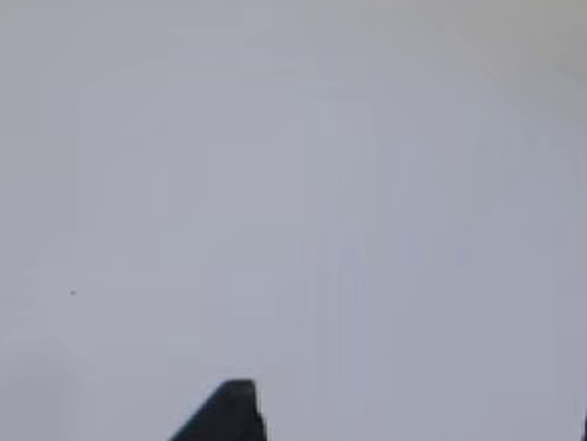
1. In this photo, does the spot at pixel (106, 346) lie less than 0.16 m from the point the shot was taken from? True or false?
false
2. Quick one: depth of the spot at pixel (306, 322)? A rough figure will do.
around 0.39 m
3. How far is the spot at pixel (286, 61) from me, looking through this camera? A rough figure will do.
around 0.47 m
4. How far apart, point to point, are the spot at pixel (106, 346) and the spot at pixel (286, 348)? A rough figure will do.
around 0.07 m
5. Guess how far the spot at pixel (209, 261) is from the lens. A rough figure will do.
around 0.40 m
